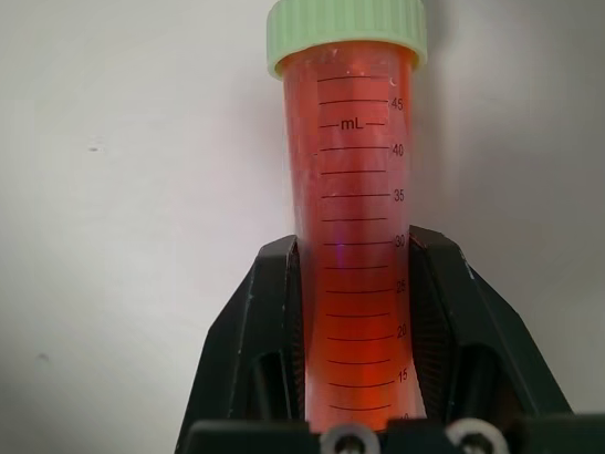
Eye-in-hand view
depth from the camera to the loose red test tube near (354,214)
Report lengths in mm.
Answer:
The camera is 83 mm from the loose red test tube near (354,214).
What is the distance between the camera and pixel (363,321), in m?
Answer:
About 0.086 m from the camera.
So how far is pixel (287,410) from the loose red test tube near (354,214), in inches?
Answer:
I get 1.4 in.
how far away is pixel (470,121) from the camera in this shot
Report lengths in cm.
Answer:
That's 9.8 cm.
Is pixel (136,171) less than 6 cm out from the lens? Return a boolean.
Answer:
false
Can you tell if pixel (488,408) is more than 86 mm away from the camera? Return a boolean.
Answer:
false
